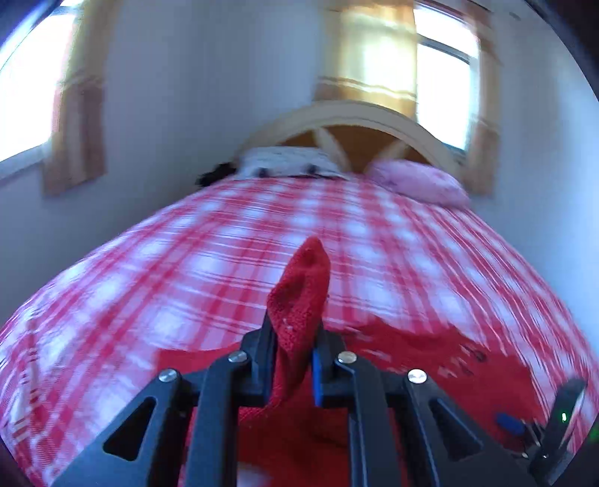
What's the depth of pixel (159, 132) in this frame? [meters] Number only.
1.269
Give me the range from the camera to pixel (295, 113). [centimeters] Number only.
137.0
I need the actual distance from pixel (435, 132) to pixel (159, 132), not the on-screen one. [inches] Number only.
79.6
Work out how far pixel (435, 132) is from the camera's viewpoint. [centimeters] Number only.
129.2
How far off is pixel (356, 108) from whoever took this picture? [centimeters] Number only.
126.1
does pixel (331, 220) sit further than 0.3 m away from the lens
Yes
